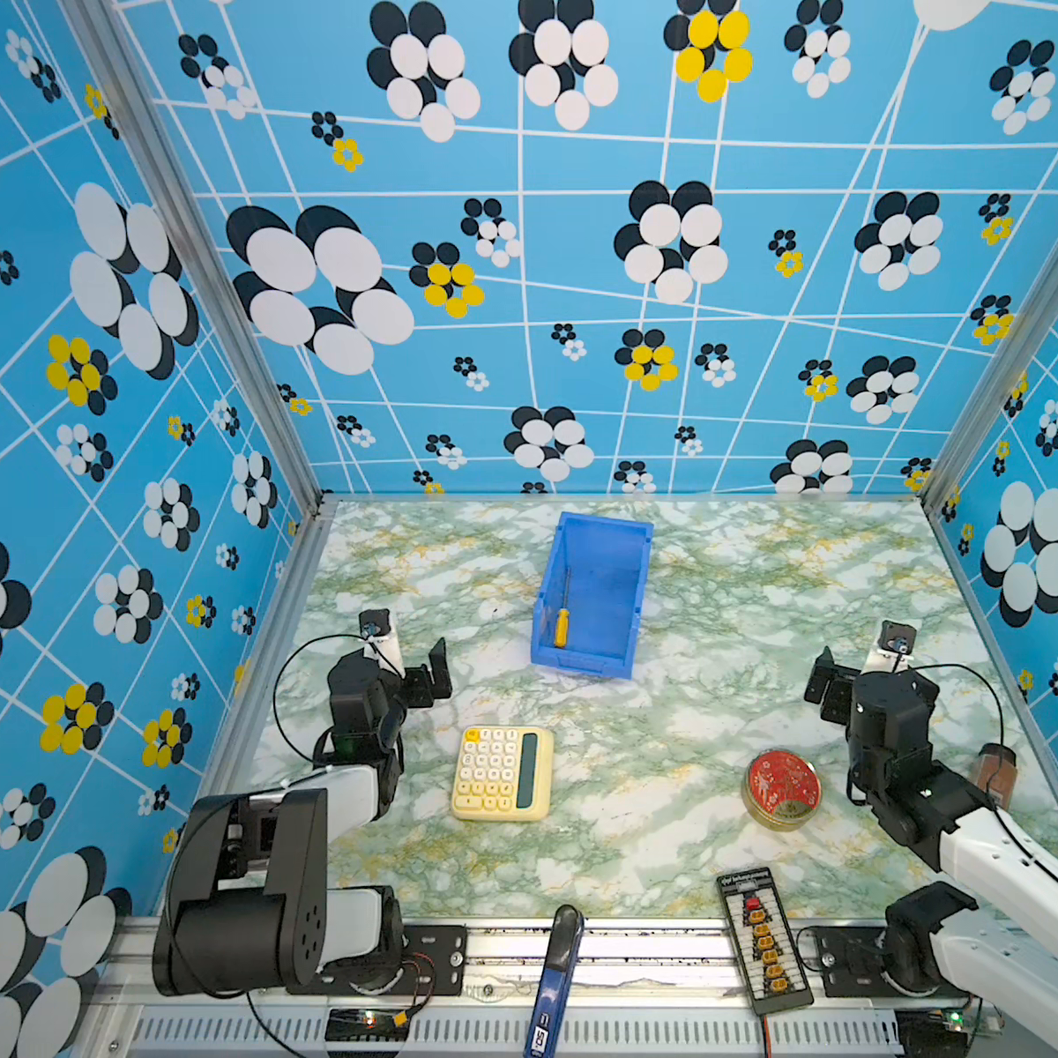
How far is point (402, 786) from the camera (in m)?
0.89
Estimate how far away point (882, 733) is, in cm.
63.2
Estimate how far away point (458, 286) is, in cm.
95.5
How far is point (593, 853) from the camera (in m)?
0.83
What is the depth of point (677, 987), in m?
0.73
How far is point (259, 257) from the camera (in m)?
0.92
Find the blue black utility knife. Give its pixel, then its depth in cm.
(569, 922), 73.2 cm
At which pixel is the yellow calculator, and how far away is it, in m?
(507, 773), 0.873 m
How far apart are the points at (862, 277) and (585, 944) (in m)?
0.97
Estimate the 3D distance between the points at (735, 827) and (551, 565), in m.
0.44
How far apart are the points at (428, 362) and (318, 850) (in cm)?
78.3
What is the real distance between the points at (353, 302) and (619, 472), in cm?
53.6
